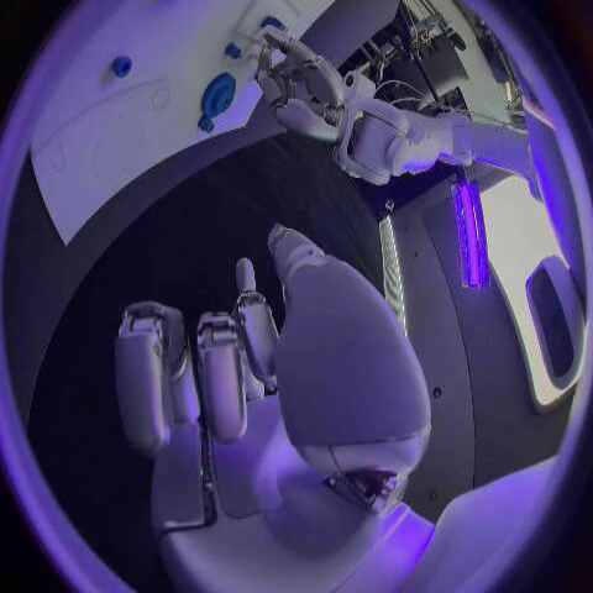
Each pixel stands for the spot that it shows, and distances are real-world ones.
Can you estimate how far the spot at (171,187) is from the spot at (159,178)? Just about 1.9 inches.
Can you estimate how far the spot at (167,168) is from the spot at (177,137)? Just about 2.6 inches.
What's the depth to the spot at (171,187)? That's 10.0 inches.
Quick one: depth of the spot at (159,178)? Somewhere near 8.2 inches.
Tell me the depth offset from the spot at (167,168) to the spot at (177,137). -1.7 inches, approximately.
